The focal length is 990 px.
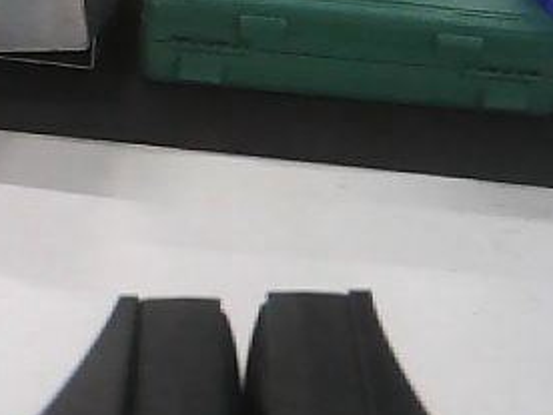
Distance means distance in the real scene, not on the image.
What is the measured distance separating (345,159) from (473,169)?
10.0 centimetres

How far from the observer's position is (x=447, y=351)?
0.554 m

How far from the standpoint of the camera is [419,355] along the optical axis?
1.803ft

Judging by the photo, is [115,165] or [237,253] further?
[115,165]

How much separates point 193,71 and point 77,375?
2.201 feet

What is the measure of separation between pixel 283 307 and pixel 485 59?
2.271 feet

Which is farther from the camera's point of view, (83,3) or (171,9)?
(171,9)

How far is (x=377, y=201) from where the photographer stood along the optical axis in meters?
0.715

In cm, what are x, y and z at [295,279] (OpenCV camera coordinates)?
(1.2, 4.3, 60.6)

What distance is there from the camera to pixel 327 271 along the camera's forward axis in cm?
61.7

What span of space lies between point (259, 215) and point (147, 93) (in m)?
0.160

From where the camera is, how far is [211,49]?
2.485 feet

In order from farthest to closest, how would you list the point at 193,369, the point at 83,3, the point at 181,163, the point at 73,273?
the point at 181,163 > the point at 83,3 > the point at 73,273 > the point at 193,369

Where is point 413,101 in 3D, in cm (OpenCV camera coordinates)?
(10.9, -8.4, 78.3)

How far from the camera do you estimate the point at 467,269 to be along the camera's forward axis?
64.1 cm

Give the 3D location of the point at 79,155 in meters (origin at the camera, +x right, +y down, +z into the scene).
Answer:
(-0.144, -0.038, 0.721)

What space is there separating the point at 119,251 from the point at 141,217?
0.154 feet

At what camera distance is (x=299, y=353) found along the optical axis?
0.102 metres

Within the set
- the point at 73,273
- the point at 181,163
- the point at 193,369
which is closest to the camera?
the point at 193,369

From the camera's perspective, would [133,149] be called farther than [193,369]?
Yes

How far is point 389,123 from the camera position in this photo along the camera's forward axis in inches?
30.71

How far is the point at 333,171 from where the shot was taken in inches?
29.70

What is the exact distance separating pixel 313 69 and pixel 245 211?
153 millimetres
